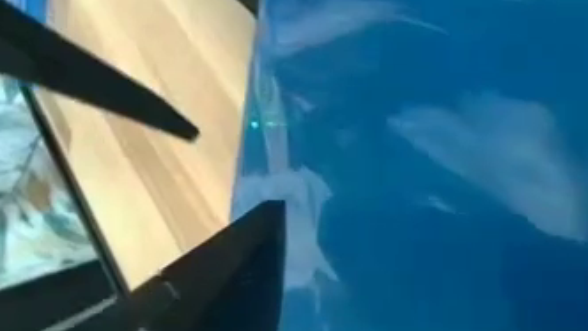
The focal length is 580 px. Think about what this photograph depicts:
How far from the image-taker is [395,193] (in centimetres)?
11.8

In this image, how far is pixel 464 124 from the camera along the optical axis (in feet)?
0.334

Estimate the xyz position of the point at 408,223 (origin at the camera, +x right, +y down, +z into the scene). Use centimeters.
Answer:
(2.4, 1.2, 11.6)

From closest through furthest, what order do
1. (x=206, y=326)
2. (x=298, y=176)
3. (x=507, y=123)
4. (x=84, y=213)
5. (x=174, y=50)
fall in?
(x=206, y=326), (x=507, y=123), (x=298, y=176), (x=174, y=50), (x=84, y=213)

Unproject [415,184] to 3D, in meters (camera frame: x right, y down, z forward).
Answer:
(0.025, 0.004, 0.114)

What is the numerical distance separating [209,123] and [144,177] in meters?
0.064

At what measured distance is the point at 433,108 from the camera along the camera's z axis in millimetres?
107

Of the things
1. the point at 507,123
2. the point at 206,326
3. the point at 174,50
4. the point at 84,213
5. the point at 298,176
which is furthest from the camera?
the point at 84,213

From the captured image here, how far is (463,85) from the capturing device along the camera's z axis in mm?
101

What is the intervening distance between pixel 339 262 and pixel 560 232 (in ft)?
0.195

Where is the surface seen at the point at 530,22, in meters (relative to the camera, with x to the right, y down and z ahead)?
(0.039, -0.023, 0.089)

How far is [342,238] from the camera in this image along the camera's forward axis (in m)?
0.132

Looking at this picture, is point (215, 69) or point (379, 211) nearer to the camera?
point (379, 211)

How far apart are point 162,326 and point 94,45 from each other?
21.9 centimetres

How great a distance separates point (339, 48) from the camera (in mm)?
124

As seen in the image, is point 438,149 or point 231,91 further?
point 231,91

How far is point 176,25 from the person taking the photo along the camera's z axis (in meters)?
0.195

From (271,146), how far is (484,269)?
2.58 inches

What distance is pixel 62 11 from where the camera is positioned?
285 mm

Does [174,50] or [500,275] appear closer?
[500,275]

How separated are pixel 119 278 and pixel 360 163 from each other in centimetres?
19.8

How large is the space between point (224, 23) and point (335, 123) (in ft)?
0.198

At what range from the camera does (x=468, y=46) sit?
0.099 meters
